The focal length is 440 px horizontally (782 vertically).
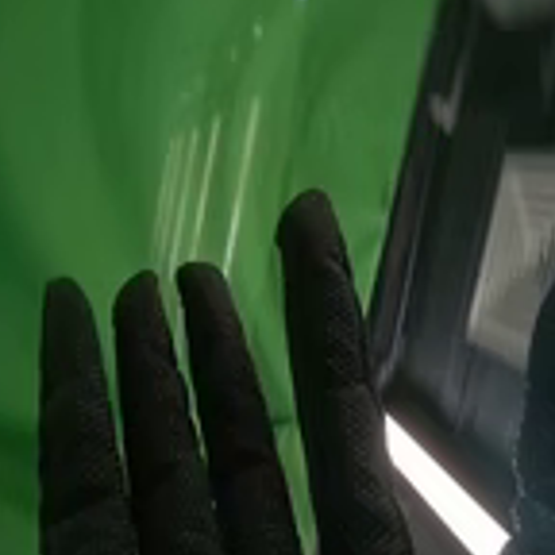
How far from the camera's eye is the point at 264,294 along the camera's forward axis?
4.593 ft

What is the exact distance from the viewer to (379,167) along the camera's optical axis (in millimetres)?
1516

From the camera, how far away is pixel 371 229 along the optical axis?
152.0cm

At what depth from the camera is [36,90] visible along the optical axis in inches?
43.36

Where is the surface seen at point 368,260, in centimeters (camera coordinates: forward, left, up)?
(151.5, -30.1, 3.0)

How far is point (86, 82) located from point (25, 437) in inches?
22.78

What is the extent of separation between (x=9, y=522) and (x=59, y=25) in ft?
2.559

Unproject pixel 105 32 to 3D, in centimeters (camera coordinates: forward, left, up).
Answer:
(117.5, 46.9, 37.5)

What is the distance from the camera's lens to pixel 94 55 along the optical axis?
3.817ft

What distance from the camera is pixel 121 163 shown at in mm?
1203

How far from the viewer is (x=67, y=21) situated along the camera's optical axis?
1131mm

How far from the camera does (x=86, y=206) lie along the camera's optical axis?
1167 millimetres

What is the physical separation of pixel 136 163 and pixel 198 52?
10.26 inches

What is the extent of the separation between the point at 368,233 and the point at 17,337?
3.603ft

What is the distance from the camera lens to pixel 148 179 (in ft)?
4.065

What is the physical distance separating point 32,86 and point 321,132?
0.853 m

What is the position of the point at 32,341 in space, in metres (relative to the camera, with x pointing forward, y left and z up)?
(1.130, 0.672, -0.097)

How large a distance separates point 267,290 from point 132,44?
0.573m
